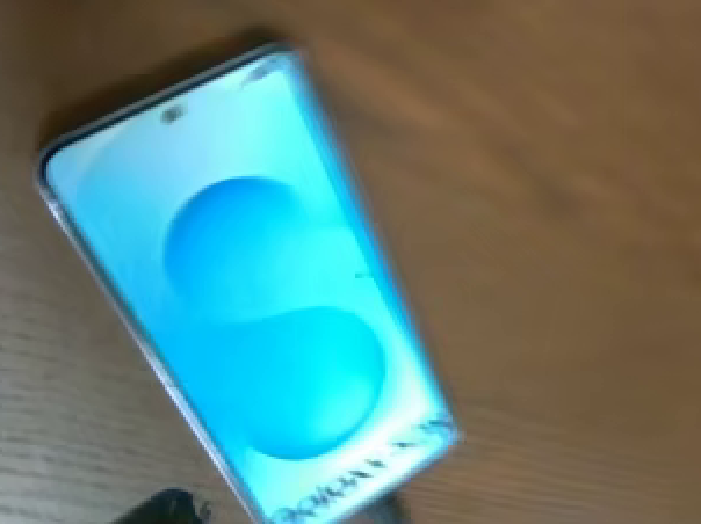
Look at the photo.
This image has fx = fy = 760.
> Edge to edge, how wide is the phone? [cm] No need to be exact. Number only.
7
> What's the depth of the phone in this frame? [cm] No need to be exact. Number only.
20
